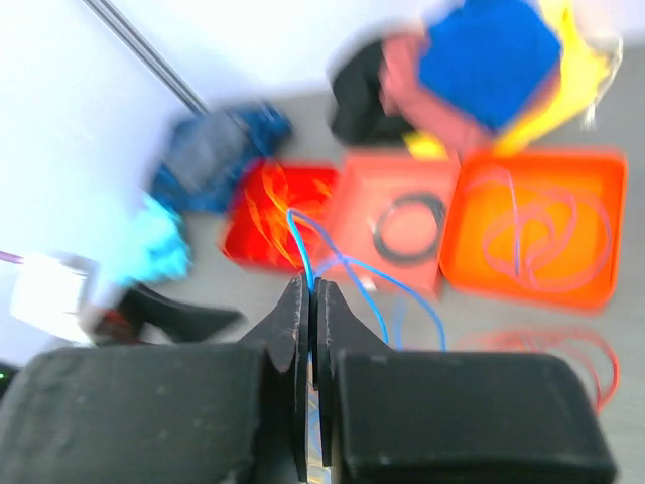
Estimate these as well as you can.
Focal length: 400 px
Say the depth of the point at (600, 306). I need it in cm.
42.8
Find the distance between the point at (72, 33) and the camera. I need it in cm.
74.9
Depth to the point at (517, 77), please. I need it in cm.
50.9
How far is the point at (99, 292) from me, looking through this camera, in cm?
83.5
